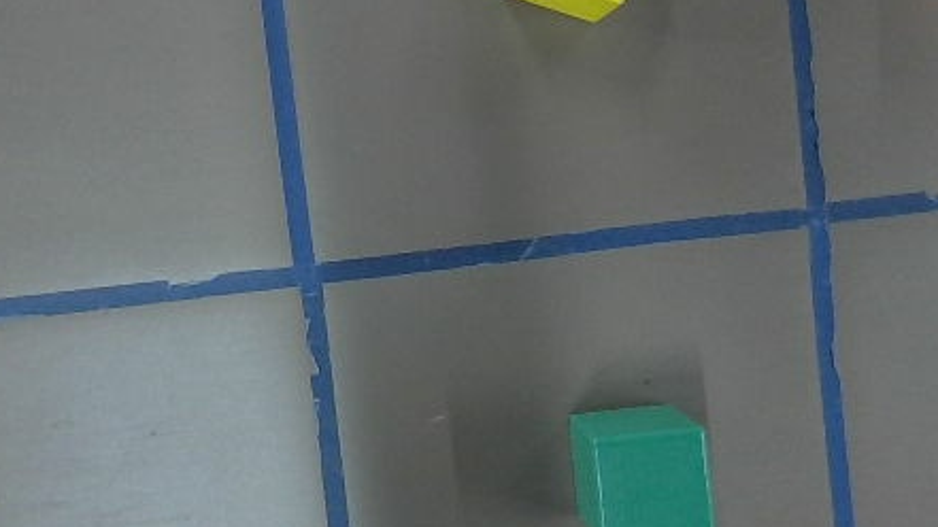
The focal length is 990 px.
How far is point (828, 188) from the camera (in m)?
0.47
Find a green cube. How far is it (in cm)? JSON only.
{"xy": [643, 485], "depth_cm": 41.6}
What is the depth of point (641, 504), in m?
0.42
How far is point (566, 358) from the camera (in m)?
0.46
